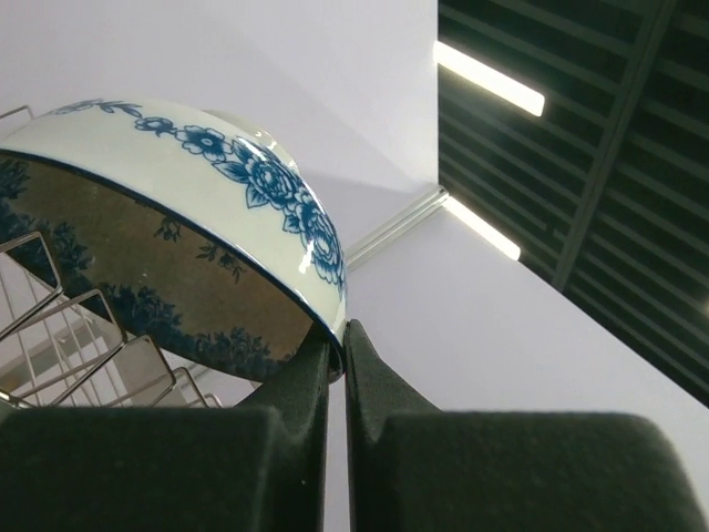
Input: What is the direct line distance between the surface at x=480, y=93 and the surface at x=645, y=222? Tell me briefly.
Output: I'd say 0.94 metres.
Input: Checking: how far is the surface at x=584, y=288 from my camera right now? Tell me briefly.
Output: Estimated at 2.59 metres.
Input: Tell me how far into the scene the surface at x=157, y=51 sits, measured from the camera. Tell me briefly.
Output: It's 0.51 metres away.
